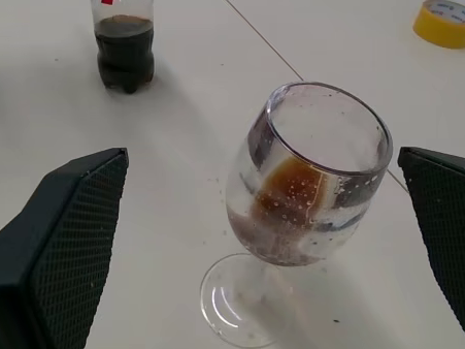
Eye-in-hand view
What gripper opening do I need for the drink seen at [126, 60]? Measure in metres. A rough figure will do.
0.05 meters

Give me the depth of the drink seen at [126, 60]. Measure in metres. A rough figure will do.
0.41 meters

